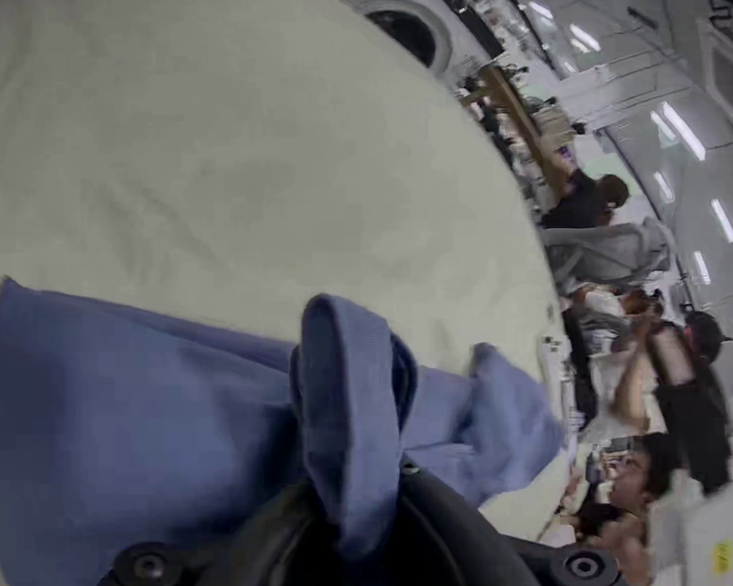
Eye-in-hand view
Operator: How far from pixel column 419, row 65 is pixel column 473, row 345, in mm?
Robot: 793 mm or so.
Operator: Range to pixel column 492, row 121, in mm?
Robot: Maybe 3956 mm.
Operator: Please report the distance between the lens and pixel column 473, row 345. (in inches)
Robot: 10.8 in.
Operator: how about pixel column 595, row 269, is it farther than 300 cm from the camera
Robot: No.
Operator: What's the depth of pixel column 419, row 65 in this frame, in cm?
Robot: That's 65.9 cm.
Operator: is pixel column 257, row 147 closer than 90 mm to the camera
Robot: No.
